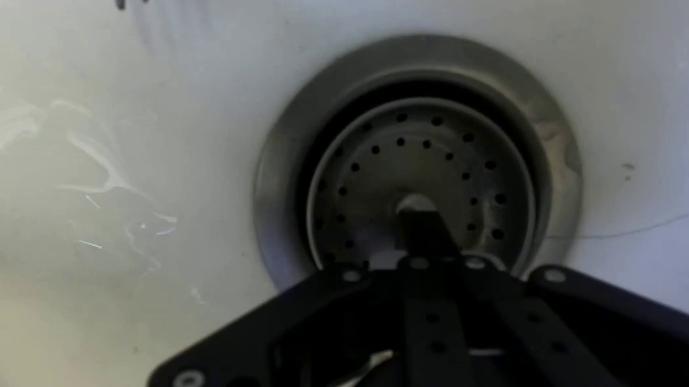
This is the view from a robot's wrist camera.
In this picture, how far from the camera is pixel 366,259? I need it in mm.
171
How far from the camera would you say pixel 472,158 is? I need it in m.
0.165
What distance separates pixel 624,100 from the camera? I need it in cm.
15.9
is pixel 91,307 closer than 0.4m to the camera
Yes
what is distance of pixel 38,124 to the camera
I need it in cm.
14.9
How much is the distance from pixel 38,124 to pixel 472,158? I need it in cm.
14.1
